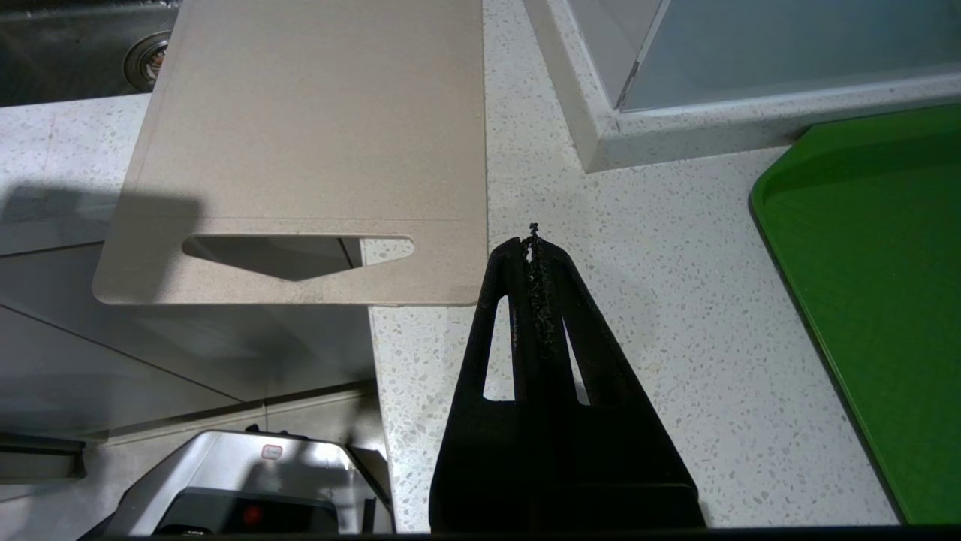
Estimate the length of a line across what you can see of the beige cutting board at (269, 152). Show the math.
True span ≈ 24.1 cm
Opposite edges: (134, 152), (484, 152)
Span in pixels = 484 - 134 = 350 px
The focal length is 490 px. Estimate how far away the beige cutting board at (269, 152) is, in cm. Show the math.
Distance = focal length * true span / span in pixels = 490 * 24.1 / 350 = 33.7 cm
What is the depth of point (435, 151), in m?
0.355
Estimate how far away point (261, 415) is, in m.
1.094
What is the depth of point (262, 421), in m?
1.091
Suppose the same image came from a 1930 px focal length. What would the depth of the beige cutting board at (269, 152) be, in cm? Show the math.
Distance = focal length * true span / span in pixels = 1930 * 24.1 / 350 = 132.9 cm
